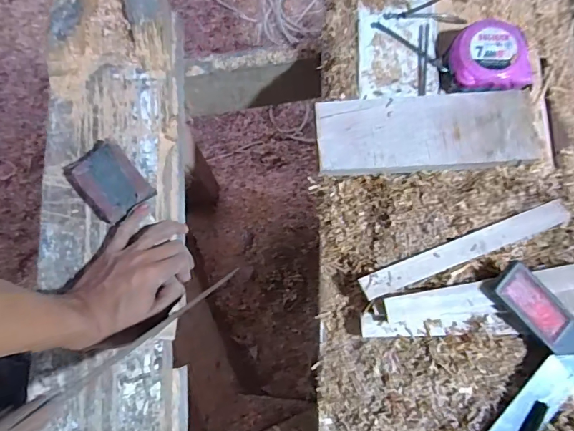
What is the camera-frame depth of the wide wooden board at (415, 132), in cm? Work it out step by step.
Edges: (316, 141), (536, 128)
Physical size parallel to the image plane ≈ 23.3 cm
Size in pixels = sqrt((536 - 316)^2 + (141 - 128)^2) = 220 px
Focal length ≈ 420 px
Distance = focal length * physical size / size in pixels = 420 * 23.3 / 220 = 44.5 cm
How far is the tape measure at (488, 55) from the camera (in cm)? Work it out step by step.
Edges: (444, 58), (529, 58)
Physical size parallel to the image plane ≈ 9.5 cm
Size in pixels = 529 - 444 = 85 px
Distance = focal length * physical size / size in pixels = 420 * 9.5 / 85 = 46.9 cm
